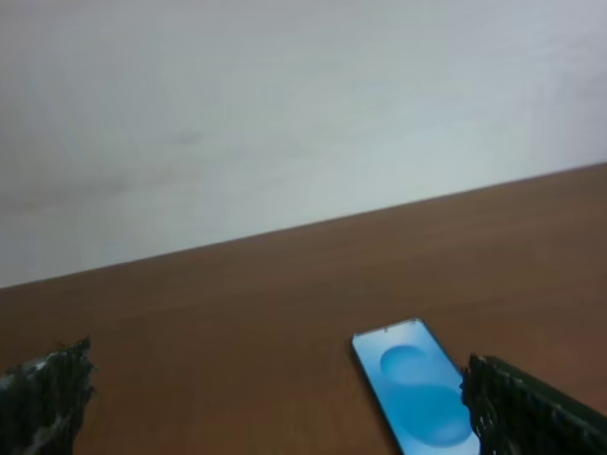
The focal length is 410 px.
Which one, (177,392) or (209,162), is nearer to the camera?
(177,392)

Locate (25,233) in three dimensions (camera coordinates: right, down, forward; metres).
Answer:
(-0.418, 0.009, 0.595)

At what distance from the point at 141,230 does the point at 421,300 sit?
1.381 ft

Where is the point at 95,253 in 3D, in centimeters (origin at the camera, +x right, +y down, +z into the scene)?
(-32.6, 4.1, 62.6)

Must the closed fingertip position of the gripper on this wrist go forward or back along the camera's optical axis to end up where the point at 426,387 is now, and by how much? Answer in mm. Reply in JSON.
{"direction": "forward", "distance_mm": 249}

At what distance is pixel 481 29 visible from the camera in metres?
0.572

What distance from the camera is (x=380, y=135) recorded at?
615 millimetres

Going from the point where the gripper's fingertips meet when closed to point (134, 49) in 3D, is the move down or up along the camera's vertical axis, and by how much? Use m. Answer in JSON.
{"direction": "up", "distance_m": 0.262}

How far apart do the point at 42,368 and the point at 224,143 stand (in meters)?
0.531

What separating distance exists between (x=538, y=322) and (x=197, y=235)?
1.523 ft

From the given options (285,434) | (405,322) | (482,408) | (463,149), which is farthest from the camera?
(463,149)

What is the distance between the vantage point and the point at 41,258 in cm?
61.5

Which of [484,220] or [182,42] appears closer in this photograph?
[182,42]

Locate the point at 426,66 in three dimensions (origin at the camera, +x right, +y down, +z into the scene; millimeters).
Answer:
(172, -225, 581)

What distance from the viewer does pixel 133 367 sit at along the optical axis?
0.426 metres

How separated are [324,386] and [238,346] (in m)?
0.109

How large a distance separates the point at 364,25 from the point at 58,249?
21.76 inches

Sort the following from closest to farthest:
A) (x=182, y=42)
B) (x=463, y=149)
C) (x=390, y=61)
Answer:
(x=182, y=42) < (x=390, y=61) < (x=463, y=149)

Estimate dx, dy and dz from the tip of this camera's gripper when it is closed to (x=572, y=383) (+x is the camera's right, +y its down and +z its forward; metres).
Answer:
(0.221, 0.092, 0.242)

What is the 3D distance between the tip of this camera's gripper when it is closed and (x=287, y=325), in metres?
0.363

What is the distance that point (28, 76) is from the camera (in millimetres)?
508

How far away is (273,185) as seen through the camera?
0.622 metres

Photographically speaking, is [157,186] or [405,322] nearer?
[405,322]

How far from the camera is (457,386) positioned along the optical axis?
0.341 metres

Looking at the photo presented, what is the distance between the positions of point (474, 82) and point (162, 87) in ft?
1.444

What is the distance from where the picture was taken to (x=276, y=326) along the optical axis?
0.451 m

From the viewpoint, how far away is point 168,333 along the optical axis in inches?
18.47
